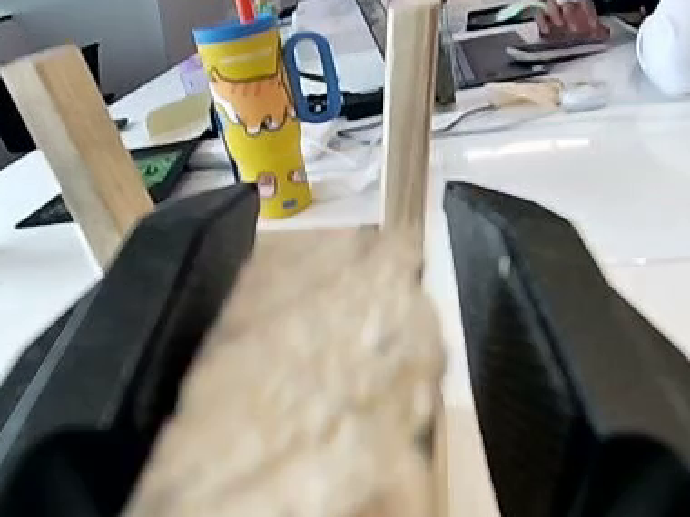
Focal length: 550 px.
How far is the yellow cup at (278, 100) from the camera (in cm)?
58.7
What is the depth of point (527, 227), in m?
0.071
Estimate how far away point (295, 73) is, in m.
0.576
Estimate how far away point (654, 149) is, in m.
0.571
